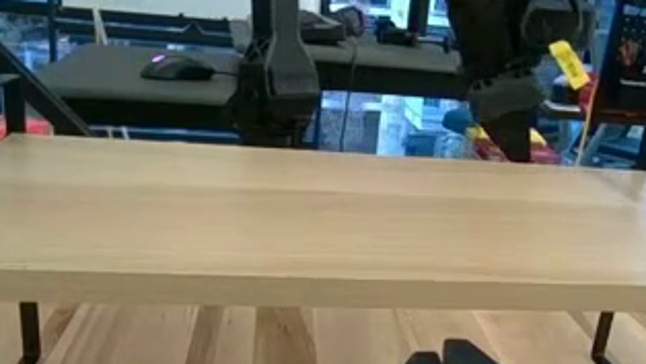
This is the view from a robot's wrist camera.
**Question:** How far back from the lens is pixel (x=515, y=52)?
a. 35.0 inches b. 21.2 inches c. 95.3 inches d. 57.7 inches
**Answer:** b

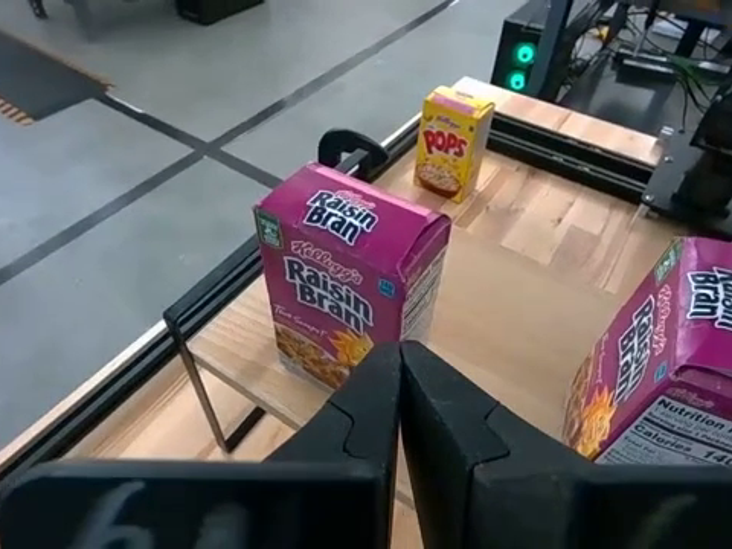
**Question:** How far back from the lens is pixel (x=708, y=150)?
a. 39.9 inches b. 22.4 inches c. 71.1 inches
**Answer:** b

